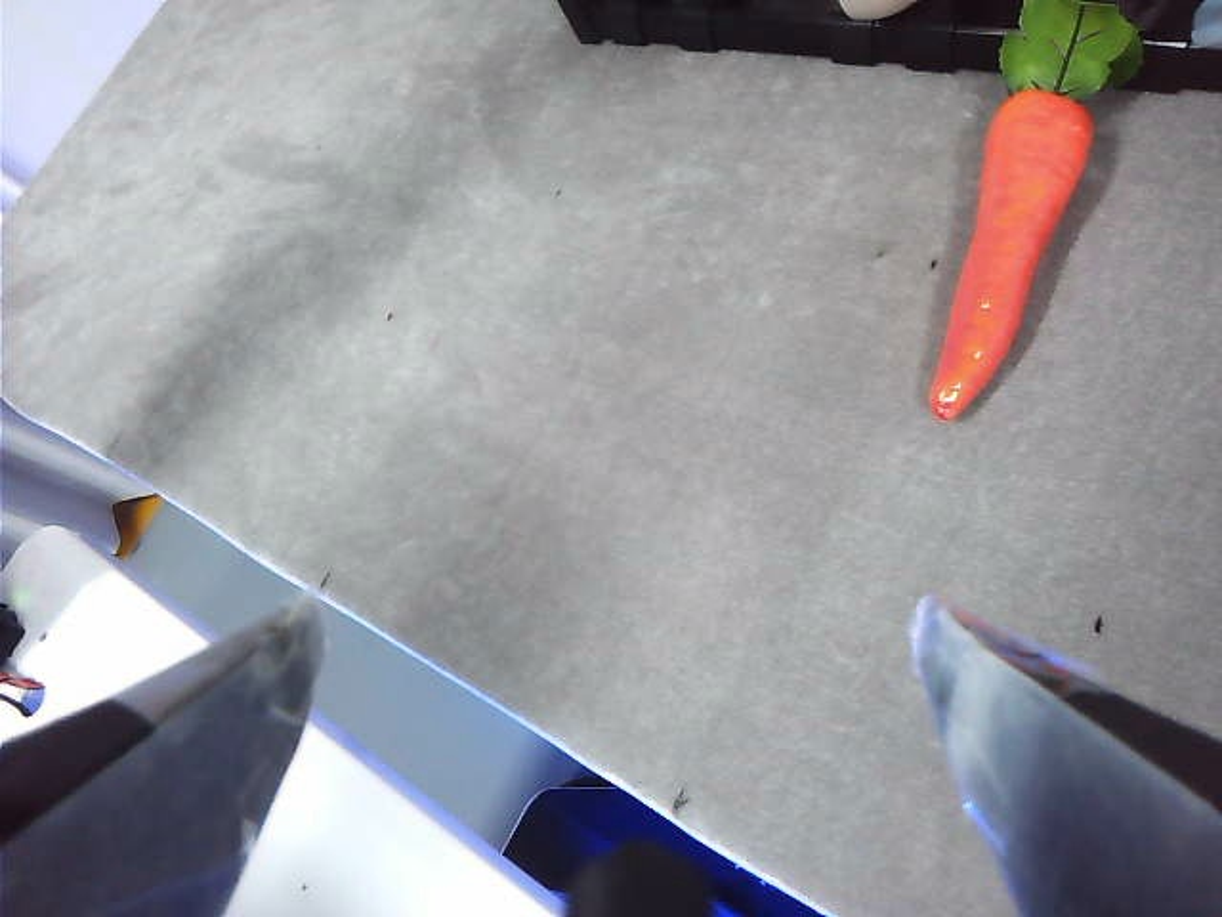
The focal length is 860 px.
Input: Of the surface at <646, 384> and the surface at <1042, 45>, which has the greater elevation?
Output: The surface at <1042, 45>
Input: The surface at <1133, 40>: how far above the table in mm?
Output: ~40 millimeters
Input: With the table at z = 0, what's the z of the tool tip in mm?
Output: ~213 millimeters
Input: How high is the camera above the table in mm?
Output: ~335 millimeters
